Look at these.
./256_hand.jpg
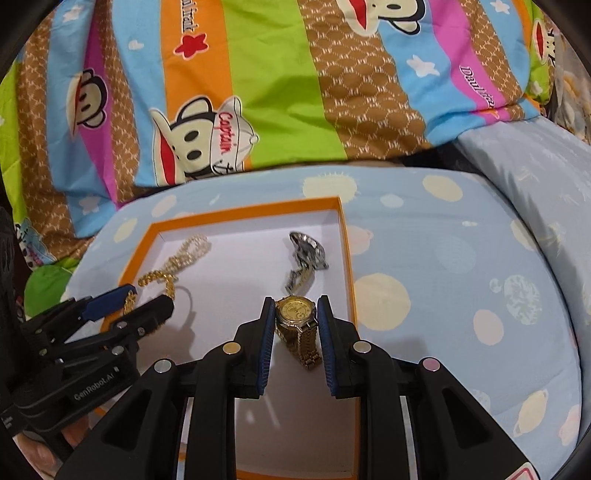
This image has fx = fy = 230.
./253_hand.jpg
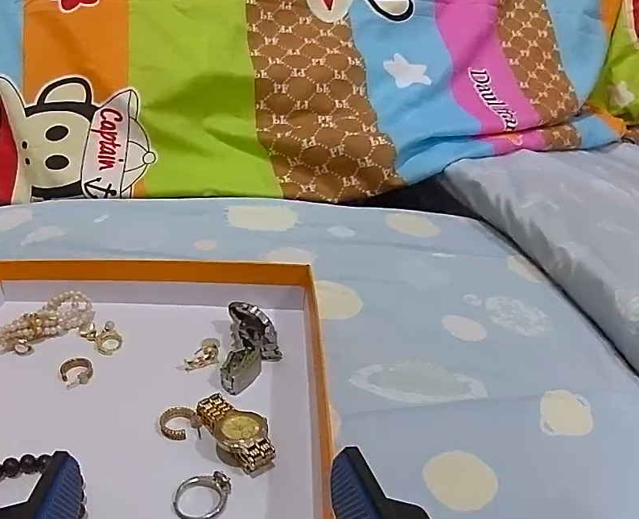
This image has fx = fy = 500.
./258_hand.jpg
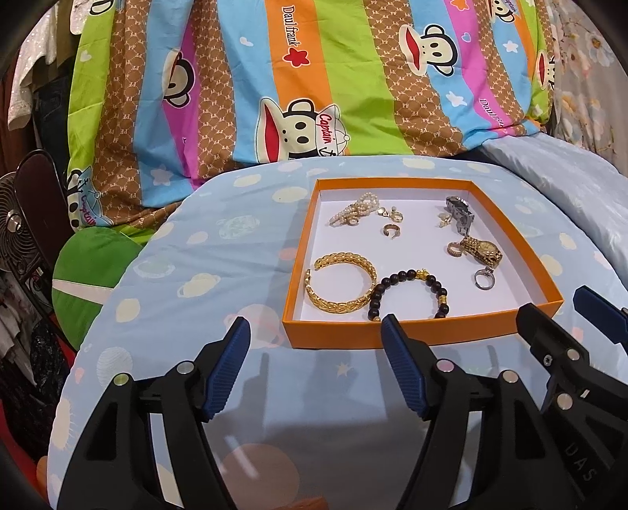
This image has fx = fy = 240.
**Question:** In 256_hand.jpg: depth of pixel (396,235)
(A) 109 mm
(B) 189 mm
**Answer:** (B) 189 mm

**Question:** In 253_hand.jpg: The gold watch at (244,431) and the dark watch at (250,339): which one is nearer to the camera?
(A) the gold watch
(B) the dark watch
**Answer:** (A) the gold watch

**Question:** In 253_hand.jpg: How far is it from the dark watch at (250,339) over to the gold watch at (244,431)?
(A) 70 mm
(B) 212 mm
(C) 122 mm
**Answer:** (A) 70 mm

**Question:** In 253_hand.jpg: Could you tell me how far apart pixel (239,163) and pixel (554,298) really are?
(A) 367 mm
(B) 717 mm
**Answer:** (A) 367 mm

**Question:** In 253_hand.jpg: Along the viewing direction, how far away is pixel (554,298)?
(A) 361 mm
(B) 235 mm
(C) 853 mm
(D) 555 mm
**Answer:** (A) 361 mm

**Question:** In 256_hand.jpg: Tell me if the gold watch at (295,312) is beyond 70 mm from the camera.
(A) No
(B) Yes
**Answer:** (B) Yes

